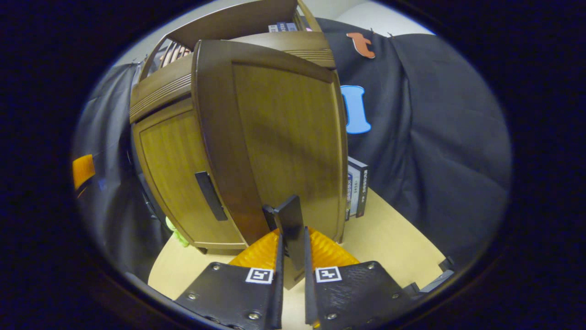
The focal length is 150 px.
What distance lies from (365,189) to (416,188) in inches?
26.77

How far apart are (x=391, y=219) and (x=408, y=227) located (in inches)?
3.64

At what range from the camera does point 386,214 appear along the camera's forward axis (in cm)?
52.2

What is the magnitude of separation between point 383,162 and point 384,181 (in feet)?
0.543

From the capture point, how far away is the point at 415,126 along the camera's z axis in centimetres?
68.8

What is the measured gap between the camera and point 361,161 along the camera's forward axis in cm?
84.0

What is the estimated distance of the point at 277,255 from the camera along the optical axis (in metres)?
0.088

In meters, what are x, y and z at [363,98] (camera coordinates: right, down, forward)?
(0.409, -0.466, 0.697)

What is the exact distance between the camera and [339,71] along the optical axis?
0.641 meters

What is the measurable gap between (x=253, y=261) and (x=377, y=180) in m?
1.017

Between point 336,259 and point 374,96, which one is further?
point 374,96

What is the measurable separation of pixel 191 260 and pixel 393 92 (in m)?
1.394

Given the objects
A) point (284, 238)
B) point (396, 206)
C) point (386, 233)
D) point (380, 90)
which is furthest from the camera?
point (396, 206)

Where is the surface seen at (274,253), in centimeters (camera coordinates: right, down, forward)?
(-1.5, 7.2, 9.3)

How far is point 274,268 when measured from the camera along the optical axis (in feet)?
0.240

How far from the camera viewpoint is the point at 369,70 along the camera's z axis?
63.5 cm

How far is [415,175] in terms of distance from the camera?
763 millimetres

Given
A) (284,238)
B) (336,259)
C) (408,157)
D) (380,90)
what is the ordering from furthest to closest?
(408,157)
(380,90)
(284,238)
(336,259)

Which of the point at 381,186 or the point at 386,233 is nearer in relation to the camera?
the point at 386,233

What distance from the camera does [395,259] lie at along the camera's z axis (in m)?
0.287

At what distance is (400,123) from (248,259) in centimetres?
107.6

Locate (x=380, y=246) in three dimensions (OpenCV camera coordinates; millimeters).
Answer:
(291, 297, 366)

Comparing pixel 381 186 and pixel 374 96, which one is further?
pixel 381 186
